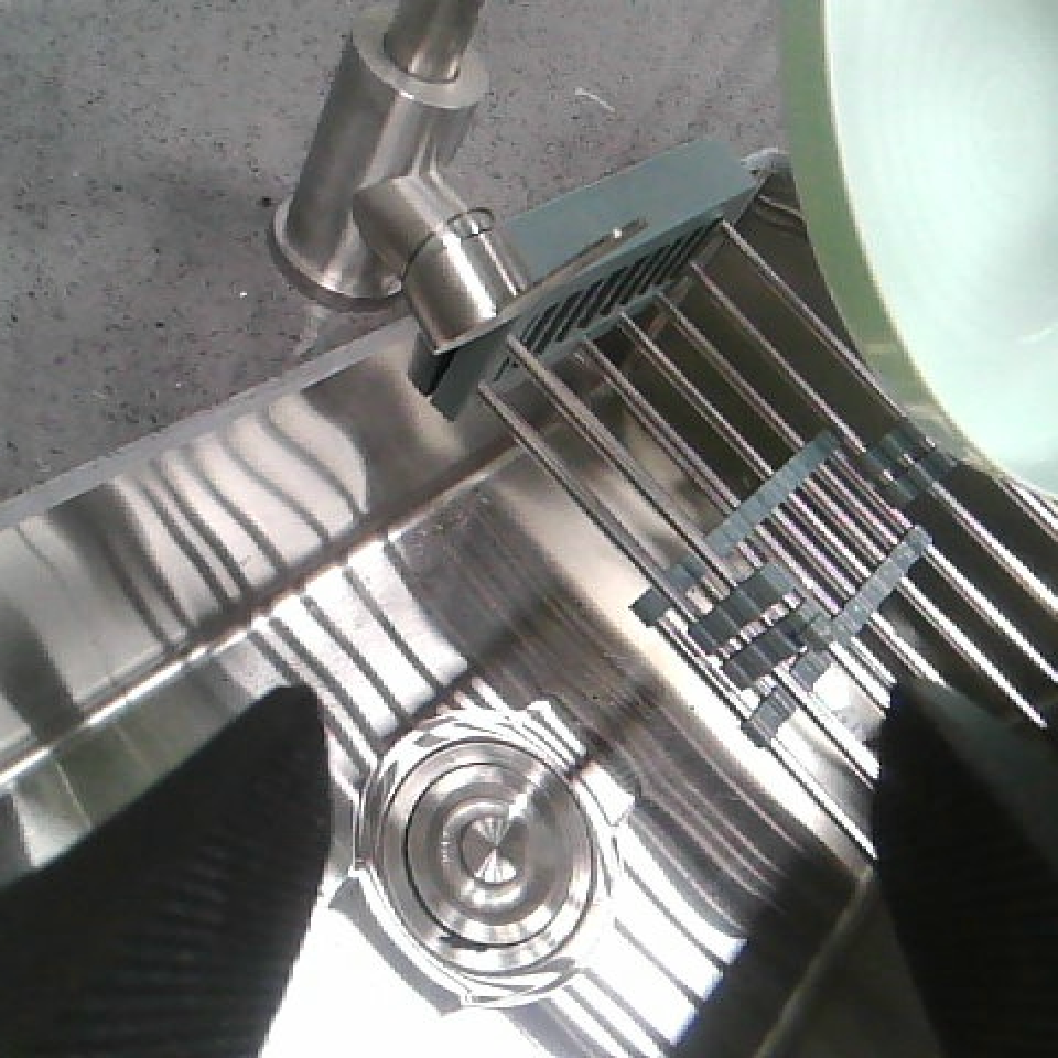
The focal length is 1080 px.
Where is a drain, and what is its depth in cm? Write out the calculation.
Pixel: (486, 847)
Edge pixels: (412, 735), (565, 977)
Size in pixels = sqrt((565 - 412)^2 + (977 - 735)^2) = 286 px
True size: about 13.6 cm
Distance from the camera = focal length * true size / size in pixels = 1080 * 13.6 / 286 = 51.4 cm
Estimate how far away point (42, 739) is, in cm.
44.0
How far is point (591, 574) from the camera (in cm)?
63.6
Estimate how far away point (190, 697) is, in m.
0.494
